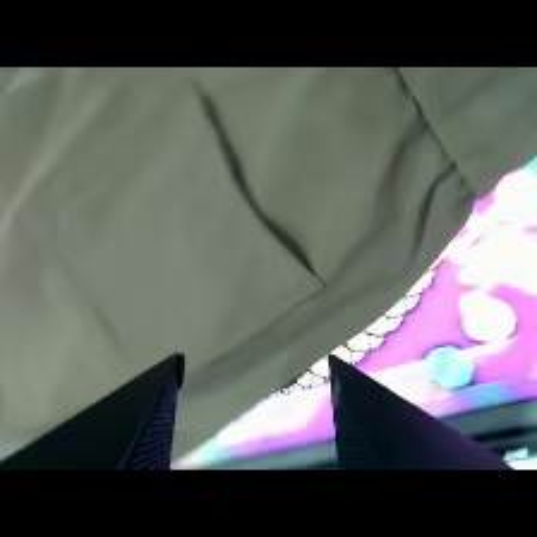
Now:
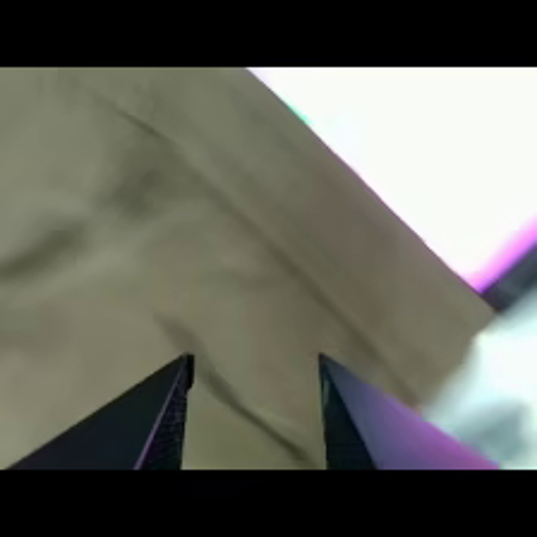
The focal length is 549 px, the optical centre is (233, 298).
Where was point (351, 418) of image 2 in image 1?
on the gripper
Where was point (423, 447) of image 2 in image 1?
on the gripper
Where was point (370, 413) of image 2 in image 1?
on the gripper
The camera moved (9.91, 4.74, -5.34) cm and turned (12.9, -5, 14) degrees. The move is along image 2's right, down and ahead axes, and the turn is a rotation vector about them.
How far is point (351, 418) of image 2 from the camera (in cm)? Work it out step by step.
Match in image 1: it moves with the camera, so can't triangulate
Depth by eye ≈ 12.8 cm
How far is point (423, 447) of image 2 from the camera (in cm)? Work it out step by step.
Match in image 1: it moves with the camera, so can't triangulate
Depth by eye ≈ 10.8 cm
